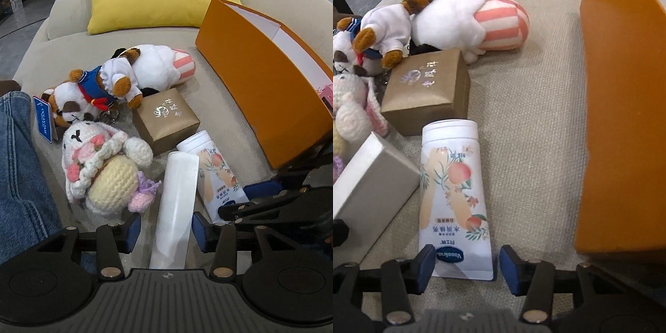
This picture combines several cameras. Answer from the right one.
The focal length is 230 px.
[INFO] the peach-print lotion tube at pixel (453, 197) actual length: 11 centimetres
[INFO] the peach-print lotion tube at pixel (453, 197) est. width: 4 centimetres
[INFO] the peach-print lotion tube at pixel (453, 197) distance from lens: 15 centimetres
